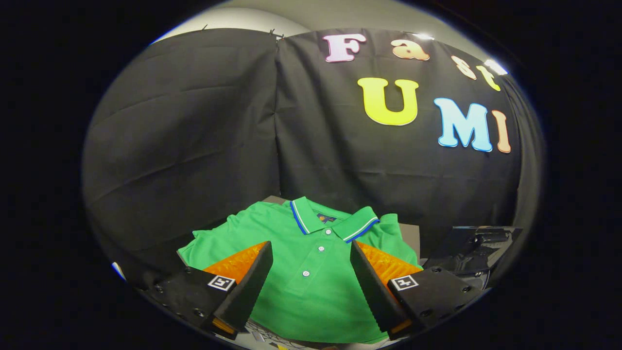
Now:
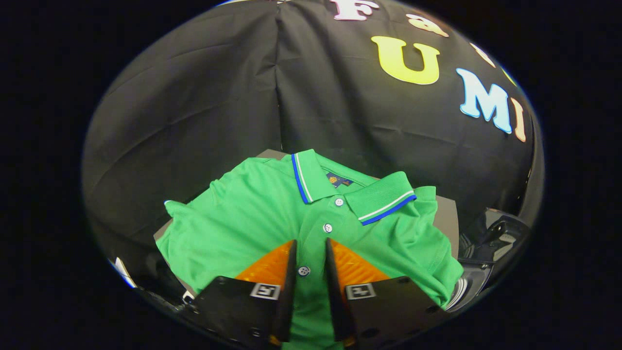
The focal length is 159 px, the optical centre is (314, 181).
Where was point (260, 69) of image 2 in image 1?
[262, 117]
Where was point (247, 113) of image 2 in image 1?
[250, 160]
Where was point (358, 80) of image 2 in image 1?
[345, 129]
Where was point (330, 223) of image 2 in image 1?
[322, 245]
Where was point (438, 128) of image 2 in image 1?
[419, 165]
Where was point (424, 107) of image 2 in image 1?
[404, 148]
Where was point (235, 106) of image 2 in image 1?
[240, 152]
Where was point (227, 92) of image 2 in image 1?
[233, 138]
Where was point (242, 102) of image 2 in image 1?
[246, 149]
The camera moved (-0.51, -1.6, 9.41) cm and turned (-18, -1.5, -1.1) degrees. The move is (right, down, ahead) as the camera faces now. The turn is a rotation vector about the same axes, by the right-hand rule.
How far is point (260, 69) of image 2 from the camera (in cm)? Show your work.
Same point in image 1: (262, 117)
Lens distortion: too large to triangulate
Estimated depth ≈ 53.2 cm
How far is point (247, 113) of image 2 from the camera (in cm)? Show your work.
Same point in image 1: (250, 160)
Lens distortion: too large to triangulate
Estimated depth ≈ 61.7 cm
